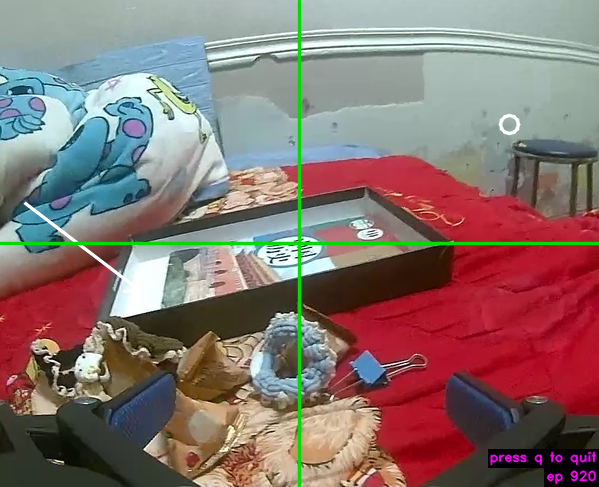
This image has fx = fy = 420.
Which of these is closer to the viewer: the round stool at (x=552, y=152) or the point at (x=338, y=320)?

The point at (x=338, y=320).

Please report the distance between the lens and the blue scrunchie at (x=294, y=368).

11 inches.

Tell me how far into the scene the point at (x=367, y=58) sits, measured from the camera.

51 inches.

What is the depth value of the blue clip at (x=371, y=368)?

10 inches.

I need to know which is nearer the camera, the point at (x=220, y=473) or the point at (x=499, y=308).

The point at (x=220, y=473).

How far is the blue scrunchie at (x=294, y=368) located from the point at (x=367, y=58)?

50 inches.

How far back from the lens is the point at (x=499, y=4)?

52 inches.

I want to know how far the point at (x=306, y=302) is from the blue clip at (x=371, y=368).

4 inches.

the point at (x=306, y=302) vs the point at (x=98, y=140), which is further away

The point at (x=98, y=140).

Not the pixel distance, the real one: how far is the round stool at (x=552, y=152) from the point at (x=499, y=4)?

27 inches.

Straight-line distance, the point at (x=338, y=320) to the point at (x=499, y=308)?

5 inches.

